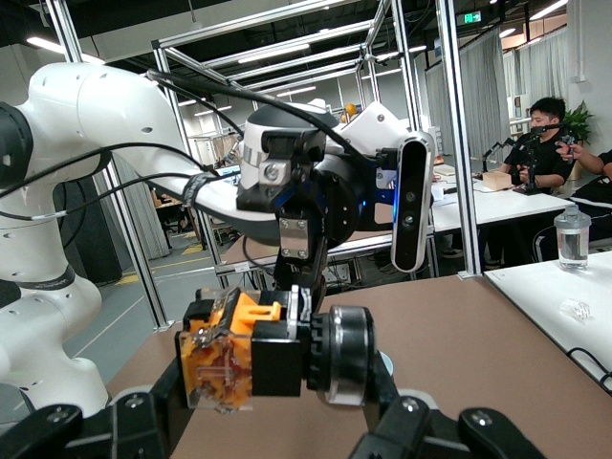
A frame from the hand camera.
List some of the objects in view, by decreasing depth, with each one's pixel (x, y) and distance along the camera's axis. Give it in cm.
1. clear plastic bottle: [572, 227]; 112.8 cm
2. white table: [539, 290]; 109.8 cm

